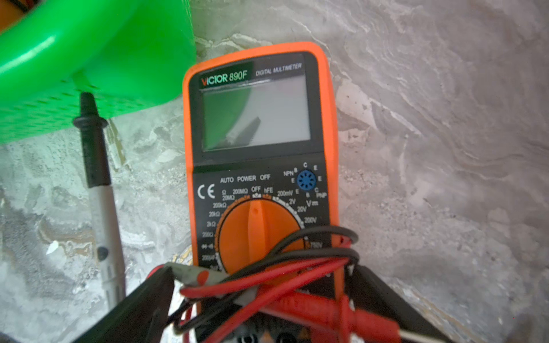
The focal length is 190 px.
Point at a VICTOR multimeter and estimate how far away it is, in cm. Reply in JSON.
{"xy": [260, 104], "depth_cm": 10.1}
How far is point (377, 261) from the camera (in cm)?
12.5
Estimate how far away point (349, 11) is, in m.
0.14
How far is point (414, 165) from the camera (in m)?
0.13
